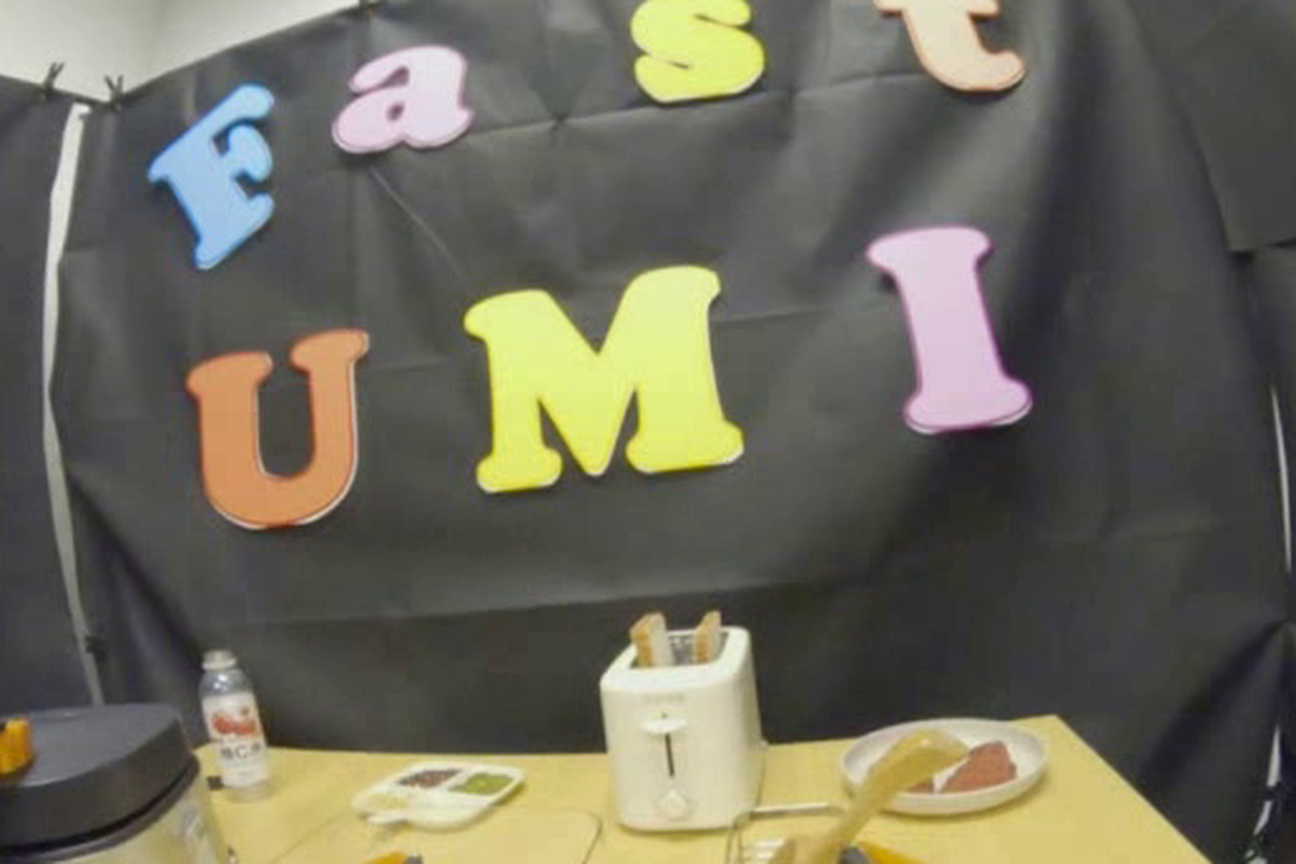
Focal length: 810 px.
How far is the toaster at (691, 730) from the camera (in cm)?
72.0
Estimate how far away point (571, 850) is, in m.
0.674
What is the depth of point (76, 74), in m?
1.189
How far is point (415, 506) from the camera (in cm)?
108.1
